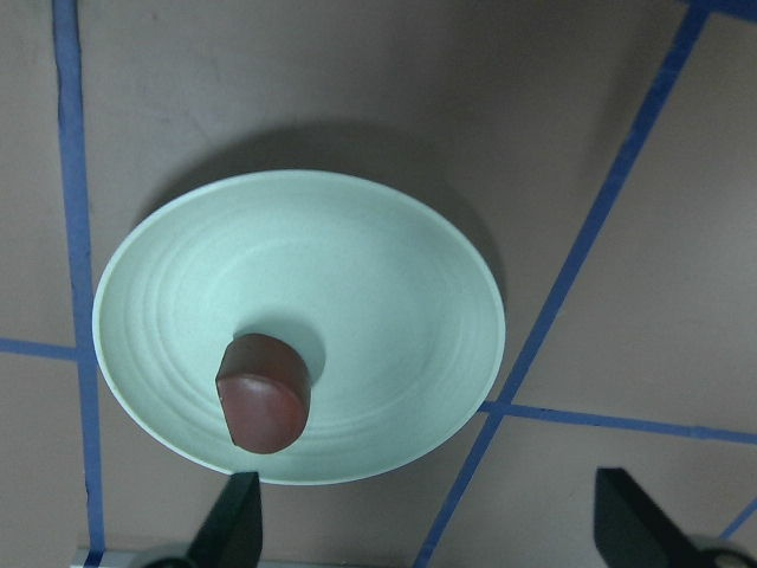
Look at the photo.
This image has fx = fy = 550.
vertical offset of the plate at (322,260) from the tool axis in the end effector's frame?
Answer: It's 5.8 cm up in the gripper's frame.
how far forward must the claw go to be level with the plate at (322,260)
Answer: Looks like 11.2 cm.
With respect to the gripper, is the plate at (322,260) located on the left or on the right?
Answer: Easy: left.
